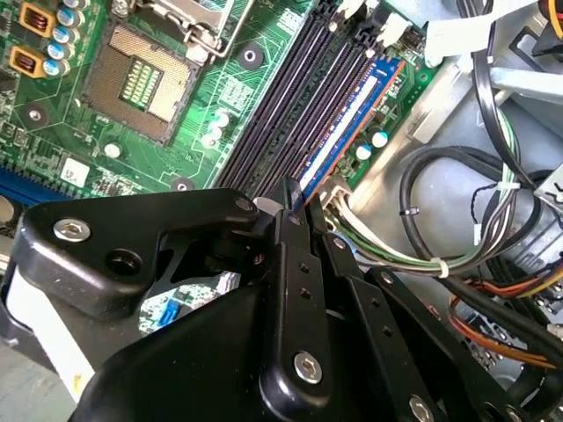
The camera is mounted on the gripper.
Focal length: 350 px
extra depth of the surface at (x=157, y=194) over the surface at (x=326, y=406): 29 mm.
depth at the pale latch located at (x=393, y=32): 143 mm.
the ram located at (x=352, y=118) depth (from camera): 150 mm.
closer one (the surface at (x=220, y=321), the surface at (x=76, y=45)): The surface at (x=220, y=321).
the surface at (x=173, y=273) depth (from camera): 98 mm.
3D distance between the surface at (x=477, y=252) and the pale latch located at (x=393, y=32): 104 mm.
